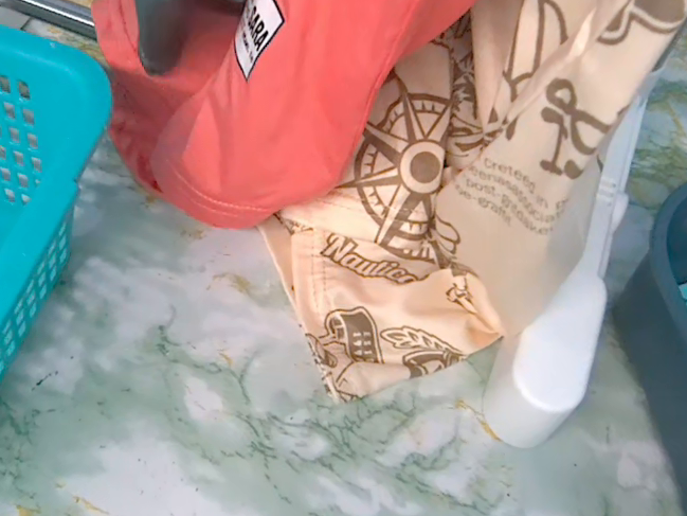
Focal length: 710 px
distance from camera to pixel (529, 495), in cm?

34.7

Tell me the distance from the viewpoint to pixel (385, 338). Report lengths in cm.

36.4

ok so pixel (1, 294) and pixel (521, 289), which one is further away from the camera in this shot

pixel (521, 289)

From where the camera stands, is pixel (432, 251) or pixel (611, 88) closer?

pixel (611, 88)

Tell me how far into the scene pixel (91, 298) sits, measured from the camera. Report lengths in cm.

36.2

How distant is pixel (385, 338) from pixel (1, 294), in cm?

19.1

